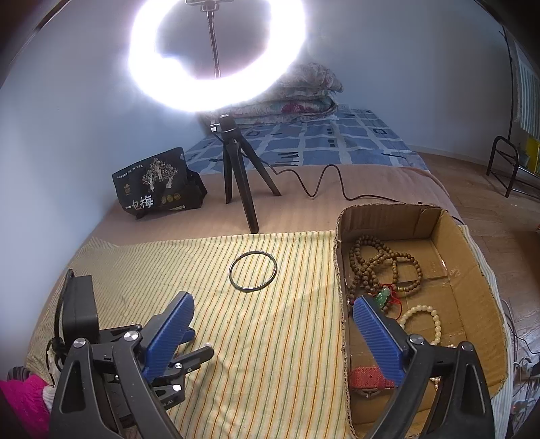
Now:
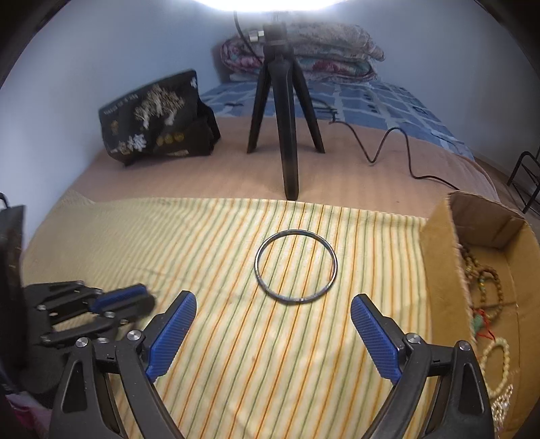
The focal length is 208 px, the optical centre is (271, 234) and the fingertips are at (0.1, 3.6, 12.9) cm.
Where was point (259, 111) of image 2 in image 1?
[228, 174]
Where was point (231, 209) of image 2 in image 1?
[215, 243]
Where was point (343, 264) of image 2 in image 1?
[281, 266]
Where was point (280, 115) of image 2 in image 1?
[238, 180]
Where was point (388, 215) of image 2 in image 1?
[316, 232]
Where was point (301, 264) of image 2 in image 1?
[255, 269]
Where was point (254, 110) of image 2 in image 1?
[224, 174]
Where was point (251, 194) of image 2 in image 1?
[228, 232]
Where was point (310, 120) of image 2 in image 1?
[263, 175]
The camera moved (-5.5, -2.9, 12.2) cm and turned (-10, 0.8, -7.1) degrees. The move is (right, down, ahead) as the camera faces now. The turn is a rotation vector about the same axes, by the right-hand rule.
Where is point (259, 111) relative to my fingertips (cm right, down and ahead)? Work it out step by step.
Same point in image 1: (228, 174)
Lens distortion: noticeable, but triangulation still works here
With the camera's turn undone = (228, 174) rotated by (10, -0.8, 7.1) degrees = (232, 126)
Shift in x = 232 − 259 = -27 px
Pixels from centre = 232 − 271 = -39 px
Depth = (focal length × move right − pixels from centre × move ahead) / shift = (208 × (-5.5) − (-39) × 12.2) / (-27) = (-1144 − (-475.8)) / (-27) = -668.2 / (-27) = 24.7 cm
Right of the camera ≈ -1.7 cm
Down from the camera ≈ -16.7 cm
Offset = (right, down, depth) − fingertips = (-1.7, -16.7, 24.7) − (0.1, 3.6, 12.9) = (-1.8, -20.3, 11.8) cm
If I closed now, would that point be between the fingertips? no
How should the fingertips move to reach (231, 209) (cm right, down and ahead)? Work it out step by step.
Same point in image 1: (215, 243)
Lens distortion: too large to triangulate
Estimated depth ≈ 21.7 cm
Right of the camera = (x − centre x) × depth / focal length = (231 − 271) × 21.7 / 208 = -4.2 cm
Down from the camera = (y − centre y) × depth / focal length = (209 − 234) × 21.7 / 208 = -2.6 cm
Offset = (right, down, depth) − fingertips = (-4.2, -2.6, 21.7) − (0.1, 3.6, 12.9) = (-4.3, -6.2, 8.8) cm
If I closed now, would that point be between the fingertips? no
